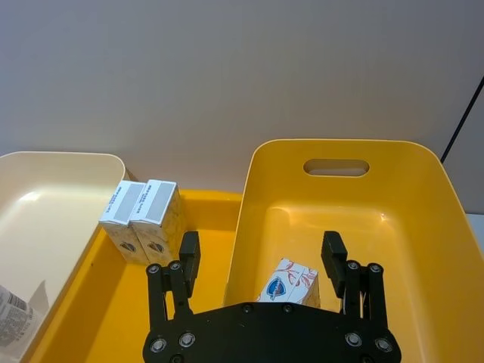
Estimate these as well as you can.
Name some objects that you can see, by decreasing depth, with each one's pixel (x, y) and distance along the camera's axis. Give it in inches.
- cream plastic bin: [52, 203]; 19.2 in
- yellow plastic bin: [394, 205]; 15.4 in
- yellow plastic bin: [101, 315]; 13.5 in
- white soap box: [115, 219]; 12.6 in
- white soap box: [157, 218]; 12.3 in
- white soap box: [291, 281]; 9.9 in

